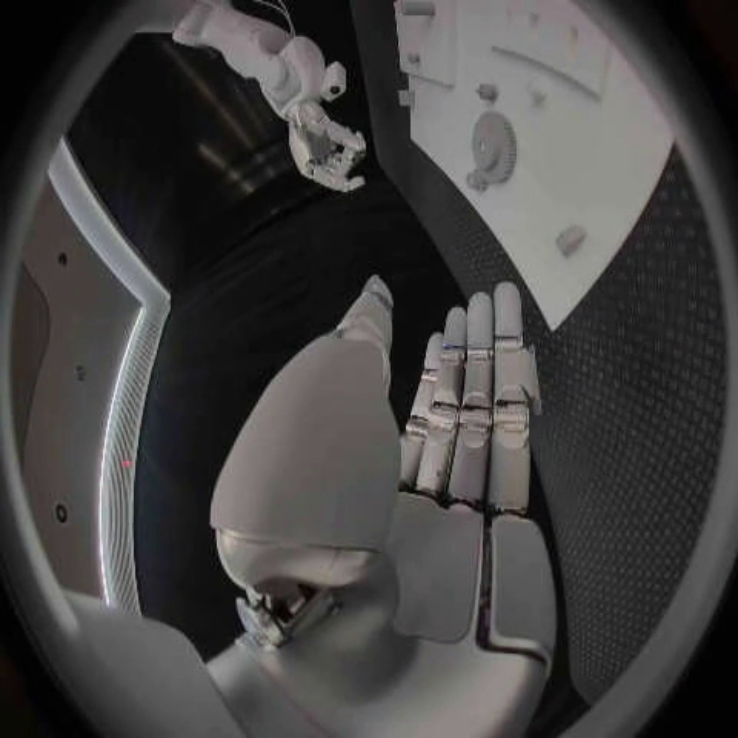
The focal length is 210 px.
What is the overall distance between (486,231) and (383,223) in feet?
3.406

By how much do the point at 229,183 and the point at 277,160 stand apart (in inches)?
15.70

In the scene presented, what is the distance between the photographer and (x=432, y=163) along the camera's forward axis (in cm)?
29.0

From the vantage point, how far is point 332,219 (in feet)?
4.294

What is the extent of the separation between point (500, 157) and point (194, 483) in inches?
45.16

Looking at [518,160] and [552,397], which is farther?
[552,397]

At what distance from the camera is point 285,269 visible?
1.157m

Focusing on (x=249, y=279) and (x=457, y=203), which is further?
(x=249, y=279)

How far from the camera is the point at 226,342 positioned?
100.6cm

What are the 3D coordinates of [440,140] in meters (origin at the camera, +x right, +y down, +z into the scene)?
(0.103, -0.279, 0.243)

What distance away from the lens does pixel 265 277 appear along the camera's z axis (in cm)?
117.5

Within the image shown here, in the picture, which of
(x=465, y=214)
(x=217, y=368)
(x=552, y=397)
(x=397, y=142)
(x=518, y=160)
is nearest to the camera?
(x=518, y=160)

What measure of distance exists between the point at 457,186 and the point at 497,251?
0.346 feet

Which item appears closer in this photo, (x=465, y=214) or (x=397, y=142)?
(x=465, y=214)

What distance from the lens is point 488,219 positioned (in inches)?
8.41

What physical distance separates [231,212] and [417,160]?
1738mm

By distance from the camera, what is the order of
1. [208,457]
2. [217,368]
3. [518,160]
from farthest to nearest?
1. [217,368]
2. [208,457]
3. [518,160]

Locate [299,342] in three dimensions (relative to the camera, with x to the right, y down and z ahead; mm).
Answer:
(-322, -86, 875)

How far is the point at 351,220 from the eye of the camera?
1248 mm

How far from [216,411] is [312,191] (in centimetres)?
148.8

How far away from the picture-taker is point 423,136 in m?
0.282

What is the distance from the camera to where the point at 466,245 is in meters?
0.271

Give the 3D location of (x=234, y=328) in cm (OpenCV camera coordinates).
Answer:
(-79.4, -17.6, 104.0)
